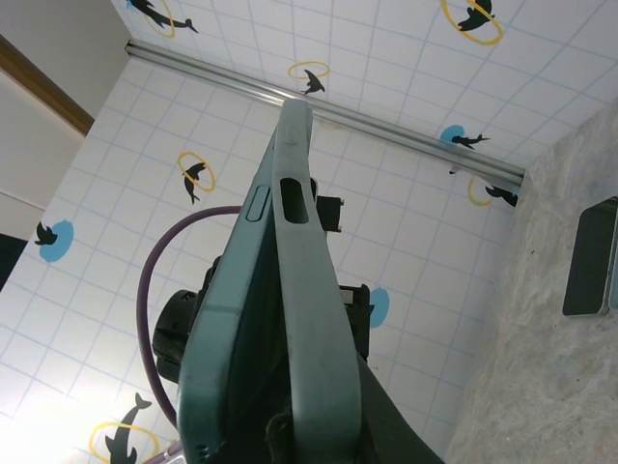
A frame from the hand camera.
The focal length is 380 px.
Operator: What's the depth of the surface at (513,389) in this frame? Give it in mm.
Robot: 526 millimeters, roughly.
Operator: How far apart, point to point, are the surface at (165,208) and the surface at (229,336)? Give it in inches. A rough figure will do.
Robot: Roughly 32 inches in a straight line.
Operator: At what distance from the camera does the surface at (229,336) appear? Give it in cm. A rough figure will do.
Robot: 8 centimeters from the camera.
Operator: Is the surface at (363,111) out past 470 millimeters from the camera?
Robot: yes
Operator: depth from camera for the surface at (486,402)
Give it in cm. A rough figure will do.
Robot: Estimated at 58 centimeters.
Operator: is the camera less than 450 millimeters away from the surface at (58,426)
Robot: no
